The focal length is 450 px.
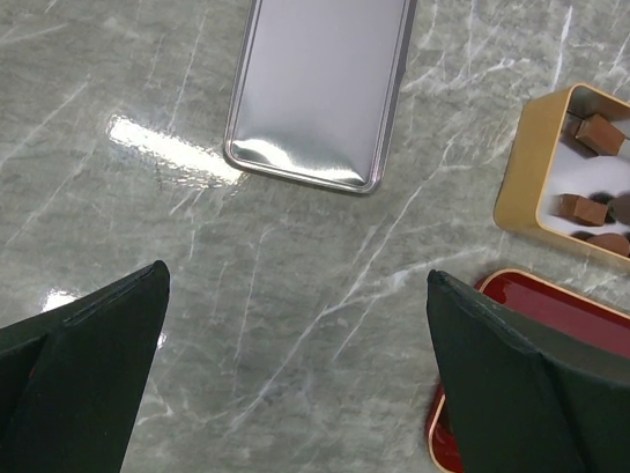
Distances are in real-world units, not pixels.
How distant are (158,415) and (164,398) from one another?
0.042 feet

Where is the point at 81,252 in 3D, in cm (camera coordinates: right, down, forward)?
(-15.7, 1.1, 30.2)

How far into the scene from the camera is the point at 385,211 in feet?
1.156

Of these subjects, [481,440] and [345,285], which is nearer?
[481,440]

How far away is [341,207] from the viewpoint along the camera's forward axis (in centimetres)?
34.4

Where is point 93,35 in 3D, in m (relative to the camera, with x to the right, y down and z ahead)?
(-0.149, -0.135, 0.297)

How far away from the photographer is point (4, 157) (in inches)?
11.35

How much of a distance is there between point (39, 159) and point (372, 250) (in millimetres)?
241

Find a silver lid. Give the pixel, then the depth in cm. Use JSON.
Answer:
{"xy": [321, 59], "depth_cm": 33.4}

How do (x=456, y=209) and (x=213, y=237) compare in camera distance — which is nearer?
(x=213, y=237)

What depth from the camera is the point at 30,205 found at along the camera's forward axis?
293 millimetres

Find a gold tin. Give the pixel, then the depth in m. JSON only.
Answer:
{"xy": [520, 169], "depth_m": 0.357}

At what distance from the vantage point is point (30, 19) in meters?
0.288

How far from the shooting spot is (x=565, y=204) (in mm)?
383

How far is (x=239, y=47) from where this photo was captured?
0.320 m

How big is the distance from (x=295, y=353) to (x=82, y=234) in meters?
0.171

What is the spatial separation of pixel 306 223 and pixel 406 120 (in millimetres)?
114

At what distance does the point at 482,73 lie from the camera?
367mm

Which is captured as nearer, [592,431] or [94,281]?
[592,431]
